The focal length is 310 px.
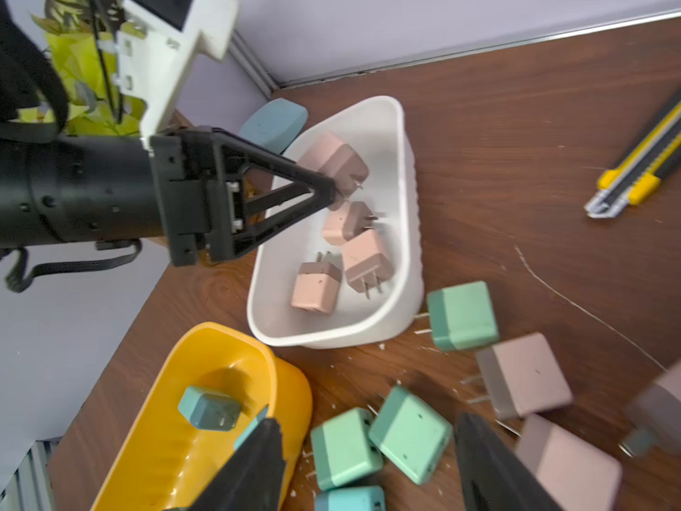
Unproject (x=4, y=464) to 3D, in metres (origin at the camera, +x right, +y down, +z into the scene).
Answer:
(-0.544, 0.316, 0.527)

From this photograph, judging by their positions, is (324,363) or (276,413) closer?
(276,413)

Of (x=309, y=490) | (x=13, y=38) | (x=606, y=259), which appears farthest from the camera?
(x=309, y=490)

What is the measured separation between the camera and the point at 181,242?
17.9 centimetres

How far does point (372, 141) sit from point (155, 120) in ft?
0.81

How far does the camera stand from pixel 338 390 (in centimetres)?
28.5

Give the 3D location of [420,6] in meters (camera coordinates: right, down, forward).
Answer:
(0.104, -0.296, 0.391)

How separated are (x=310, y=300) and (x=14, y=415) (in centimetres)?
56.6

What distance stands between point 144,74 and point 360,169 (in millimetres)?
146

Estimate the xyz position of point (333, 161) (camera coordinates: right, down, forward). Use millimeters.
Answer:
(-4, -66, 234)

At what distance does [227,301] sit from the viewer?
17.43 inches

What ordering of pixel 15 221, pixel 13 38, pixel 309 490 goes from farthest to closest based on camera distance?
pixel 309 490, pixel 15 221, pixel 13 38

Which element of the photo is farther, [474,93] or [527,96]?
[474,93]

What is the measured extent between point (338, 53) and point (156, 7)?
41.5 centimetres

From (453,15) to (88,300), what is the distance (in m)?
0.68

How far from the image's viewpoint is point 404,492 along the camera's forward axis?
219mm

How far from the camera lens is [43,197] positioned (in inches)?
6.76

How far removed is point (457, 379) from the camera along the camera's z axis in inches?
9.17

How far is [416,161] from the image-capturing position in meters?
0.37

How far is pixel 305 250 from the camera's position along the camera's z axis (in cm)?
38.2

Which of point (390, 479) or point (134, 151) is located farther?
point (390, 479)

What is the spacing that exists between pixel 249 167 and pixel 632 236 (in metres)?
0.27

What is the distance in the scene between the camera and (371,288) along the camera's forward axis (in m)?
0.31
